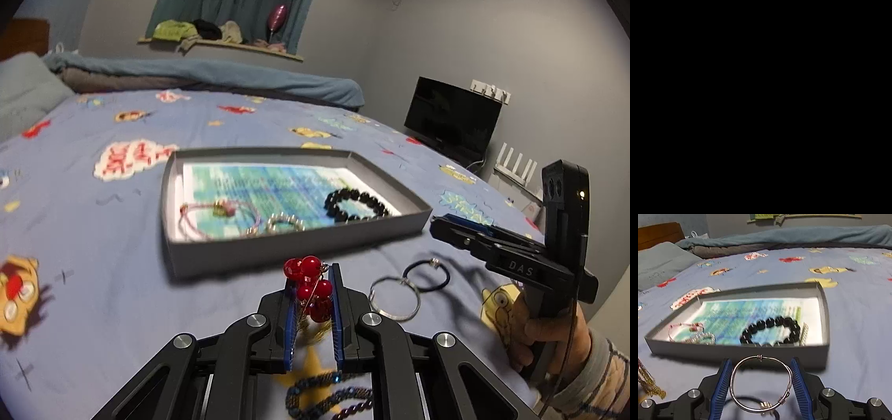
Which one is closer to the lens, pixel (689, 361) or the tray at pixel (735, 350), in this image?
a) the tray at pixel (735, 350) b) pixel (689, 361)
a
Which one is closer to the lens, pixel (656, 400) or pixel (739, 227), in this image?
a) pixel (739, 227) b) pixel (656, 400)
b
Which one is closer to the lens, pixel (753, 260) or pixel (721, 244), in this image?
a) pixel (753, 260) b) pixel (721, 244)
a
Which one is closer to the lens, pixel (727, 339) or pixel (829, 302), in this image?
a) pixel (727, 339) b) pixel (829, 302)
a
